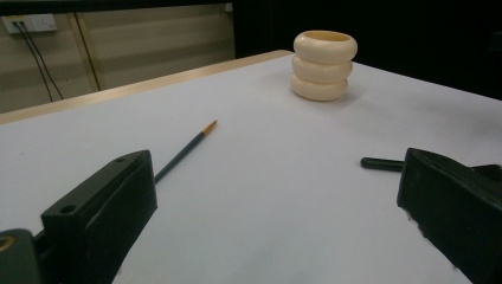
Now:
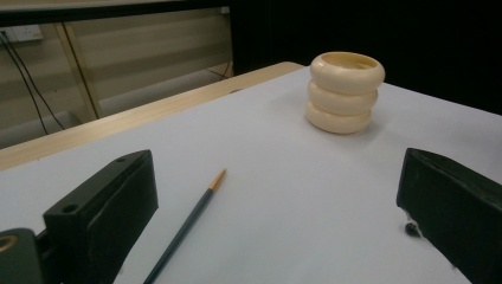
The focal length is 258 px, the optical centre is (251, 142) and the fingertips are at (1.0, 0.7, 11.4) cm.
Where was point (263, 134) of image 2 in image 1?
[252, 100]
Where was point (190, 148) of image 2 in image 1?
[186, 108]
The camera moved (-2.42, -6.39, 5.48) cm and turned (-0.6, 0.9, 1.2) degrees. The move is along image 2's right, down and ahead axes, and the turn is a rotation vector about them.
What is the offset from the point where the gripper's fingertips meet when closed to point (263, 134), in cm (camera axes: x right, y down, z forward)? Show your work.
Same point in image 1: (252, 100)
Lens distortion: small
Without the rotation = (252, 100) rotated by (0.6, -0.9, -1.2) degrees = (247, 97)
Shift in y = 97 − 134 = -37 px
Pixels from centre = 97 − 142 = -45 px
Depth = (focal length × move down − pixels from centre × move ahead) / shift = (258 × (-6.39) − (-45) × 5.48) / (-37) = (-1648.62 − (-246.6)) / (-37) = -1402.02 / (-37) = 37.9 cm
Right of the camera = (x − centre x) × depth / focal length = (263 − 251) × 37.9 / 258 = 1.8 cm
Down from the camera = (y − centre y) × depth / focal length = (134 − 142) × 37.9 / 258 = -1.2 cm
Offset = (right, down, depth) − fingertips = (1.8, -1.2, 37.9) − (1.0, 0.7, 11.4) = (0.8, -1.9, 26.5) cm
Between the fingers? no
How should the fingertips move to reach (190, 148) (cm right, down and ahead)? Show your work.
Same point in image 1: (186, 108)
Lens distortion: small
Without the rotation = (186, 108) rotated by (0.6, -0.9, -1.2) degrees = (181, 107)
Shift in y = 107 − 148 = -41 px
Pixels from centre = 107 − 142 = -35 px
Depth = (focal length × move down − pixels from centre × move ahead) / shift = (258 × (-6.39) − (-35) × 5.48) / (-41) = (-1648.62 − (-191.8)) / (-41) = -1456.82 / (-41) = 35.5 cm
Right of the camera = (x − centre x) × depth / focal length = (190 − 251) × 35.5 / 258 = -8.4 cm
Down from the camera = (y − centre y) × depth / focal length = (148 − 142) × 35.5 / 258 = 0.8 cm
Offset = (right, down, depth) − fingertips = (-8.4, 0.8, 35.5) − (1.0, 0.7, 11.4) = (-9.4, 0.1, 24.1) cm
Between the fingers? no
